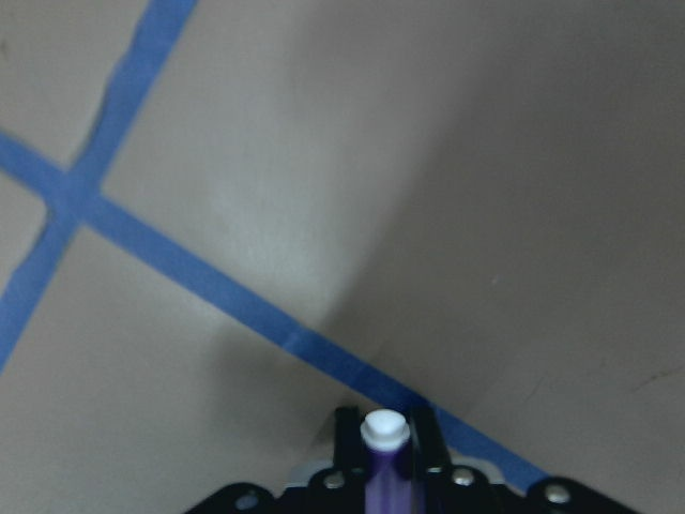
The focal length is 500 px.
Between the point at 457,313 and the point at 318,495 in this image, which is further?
the point at 457,313

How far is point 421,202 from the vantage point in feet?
0.452

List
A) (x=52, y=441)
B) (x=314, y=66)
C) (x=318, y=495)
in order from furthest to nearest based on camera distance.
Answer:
(x=52, y=441), (x=314, y=66), (x=318, y=495)

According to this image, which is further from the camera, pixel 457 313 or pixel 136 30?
pixel 457 313

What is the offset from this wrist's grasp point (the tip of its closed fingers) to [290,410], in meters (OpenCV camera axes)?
(-0.029, -0.011, -0.007)

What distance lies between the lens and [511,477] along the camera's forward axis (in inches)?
6.33

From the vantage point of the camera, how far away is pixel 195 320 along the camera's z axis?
0.477ft

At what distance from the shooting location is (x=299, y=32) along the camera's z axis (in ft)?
0.412

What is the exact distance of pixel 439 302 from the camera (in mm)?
145

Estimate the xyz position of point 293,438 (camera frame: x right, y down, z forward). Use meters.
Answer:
(-0.016, 0.056, 0.156)

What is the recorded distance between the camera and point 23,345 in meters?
0.147

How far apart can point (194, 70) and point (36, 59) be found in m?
0.040

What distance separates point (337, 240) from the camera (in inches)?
5.52

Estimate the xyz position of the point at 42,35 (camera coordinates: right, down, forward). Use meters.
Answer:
(-0.077, -0.056, 0.125)

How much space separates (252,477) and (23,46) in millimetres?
139

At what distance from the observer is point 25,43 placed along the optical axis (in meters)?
0.125

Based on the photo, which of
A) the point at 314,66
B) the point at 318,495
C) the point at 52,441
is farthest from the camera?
the point at 52,441

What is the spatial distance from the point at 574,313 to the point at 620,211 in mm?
32

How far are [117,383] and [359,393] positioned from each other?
2.89 inches

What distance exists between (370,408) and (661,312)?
0.092 metres

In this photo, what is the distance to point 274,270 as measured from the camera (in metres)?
0.142

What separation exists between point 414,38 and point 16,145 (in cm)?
10.9

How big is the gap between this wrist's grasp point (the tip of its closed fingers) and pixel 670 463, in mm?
94

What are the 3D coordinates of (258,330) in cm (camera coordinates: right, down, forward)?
(-2.6, 2.1, 14.7)

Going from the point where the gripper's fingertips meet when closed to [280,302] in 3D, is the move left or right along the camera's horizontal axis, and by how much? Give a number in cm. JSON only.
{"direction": "left", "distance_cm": 3.1}
